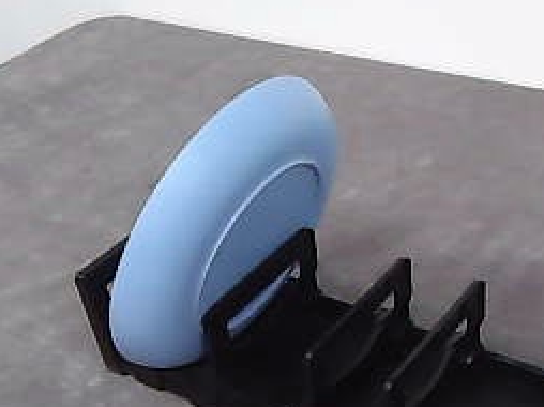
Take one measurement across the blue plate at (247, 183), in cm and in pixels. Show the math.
Actual span ≈ 18.7 cm
Opposite edges: (113, 340), (324, 101)
Apparent span = sqrt((324 - 113)^2 + (340 - 101)^2) = 319 px
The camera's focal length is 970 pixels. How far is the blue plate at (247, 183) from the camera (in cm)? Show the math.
Distance = focal length * actual span / apparent span = 970 * 18.7 / 319 = 56.9 cm
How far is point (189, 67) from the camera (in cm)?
102.0
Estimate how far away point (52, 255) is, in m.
0.771
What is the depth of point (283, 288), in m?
0.637
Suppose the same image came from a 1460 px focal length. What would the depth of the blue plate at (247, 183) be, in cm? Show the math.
Distance = focal length * actual span / apparent span = 1460 * 18.7 / 319 = 85.6 cm
